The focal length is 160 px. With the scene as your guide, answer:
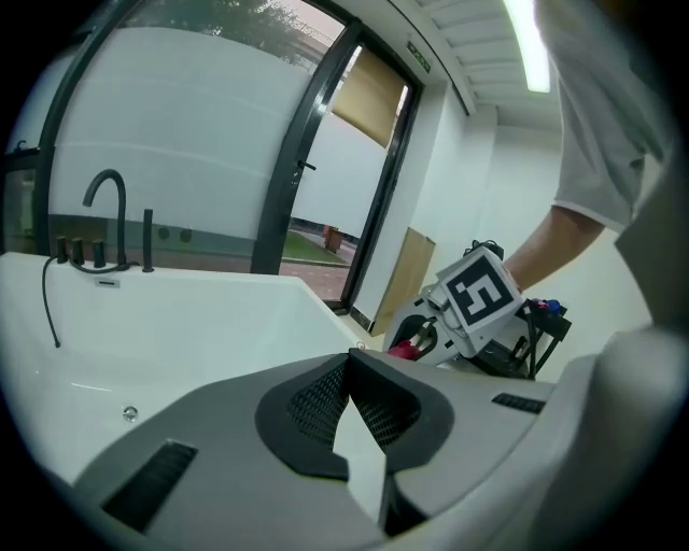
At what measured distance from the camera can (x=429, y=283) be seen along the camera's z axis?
1614 mm

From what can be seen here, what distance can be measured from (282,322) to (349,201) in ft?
3.248

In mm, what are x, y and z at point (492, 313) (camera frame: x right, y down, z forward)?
(135, 36, 118)

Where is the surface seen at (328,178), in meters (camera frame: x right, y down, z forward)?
(-0.116, -0.664, 1.011)

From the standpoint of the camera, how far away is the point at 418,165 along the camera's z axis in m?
1.104

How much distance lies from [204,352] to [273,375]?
0.637 metres

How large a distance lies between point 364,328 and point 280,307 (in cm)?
101.6

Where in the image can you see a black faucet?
[121, 215]

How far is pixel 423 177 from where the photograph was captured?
1.076m

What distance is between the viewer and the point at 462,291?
0.147 meters

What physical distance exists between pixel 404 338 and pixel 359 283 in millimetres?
1271

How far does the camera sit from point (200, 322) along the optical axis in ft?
1.384

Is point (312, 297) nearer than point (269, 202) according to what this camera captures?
Yes

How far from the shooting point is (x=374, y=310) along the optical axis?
4.548ft

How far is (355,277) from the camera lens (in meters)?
1.496

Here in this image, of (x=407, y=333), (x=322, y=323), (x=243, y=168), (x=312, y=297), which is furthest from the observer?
(x=243, y=168)

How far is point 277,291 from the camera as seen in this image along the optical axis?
57.1 cm

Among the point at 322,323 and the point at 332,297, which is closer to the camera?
the point at 322,323
